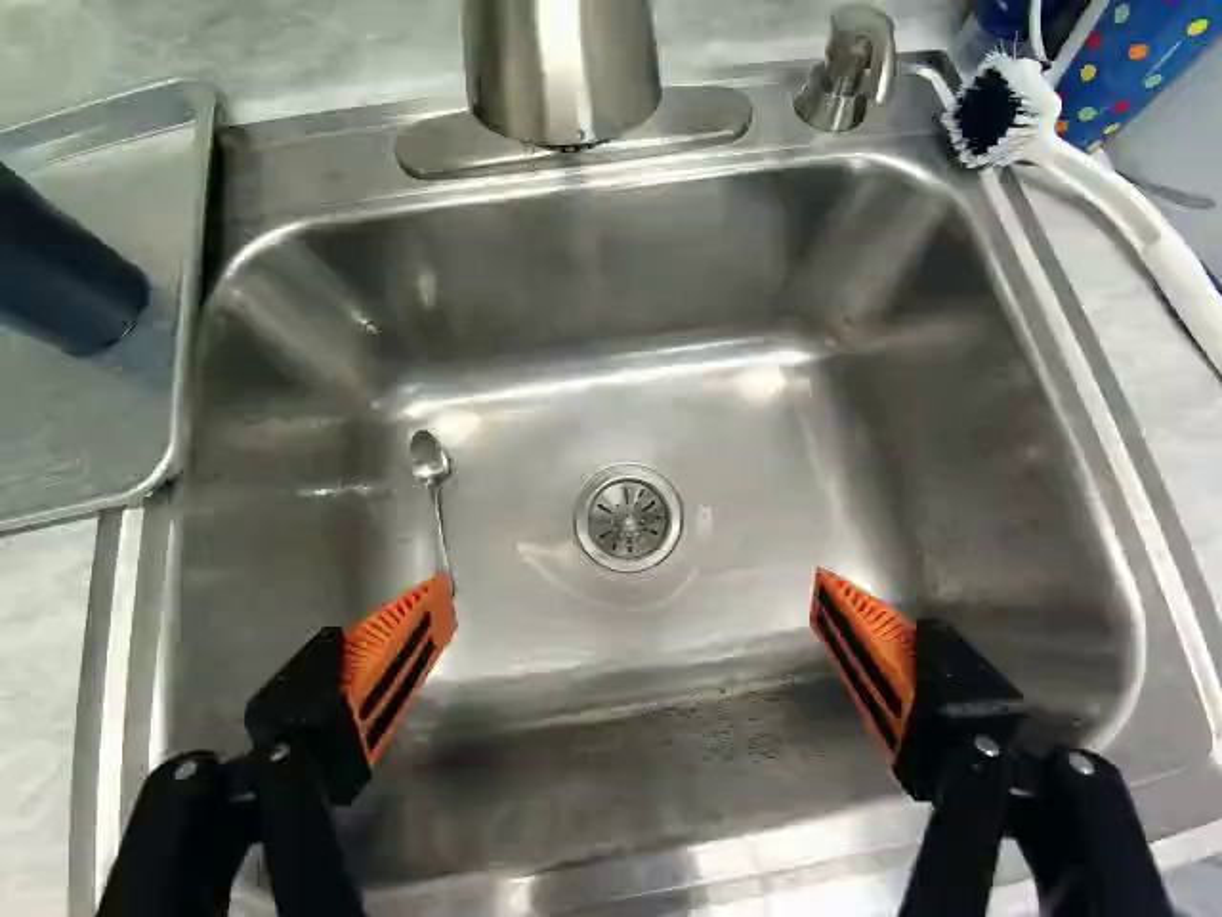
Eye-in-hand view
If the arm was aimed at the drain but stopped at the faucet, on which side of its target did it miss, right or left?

Right

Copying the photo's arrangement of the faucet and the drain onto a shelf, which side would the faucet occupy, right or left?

Right

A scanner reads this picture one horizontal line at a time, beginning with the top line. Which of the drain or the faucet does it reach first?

The faucet

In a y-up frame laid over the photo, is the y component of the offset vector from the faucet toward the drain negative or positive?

Negative

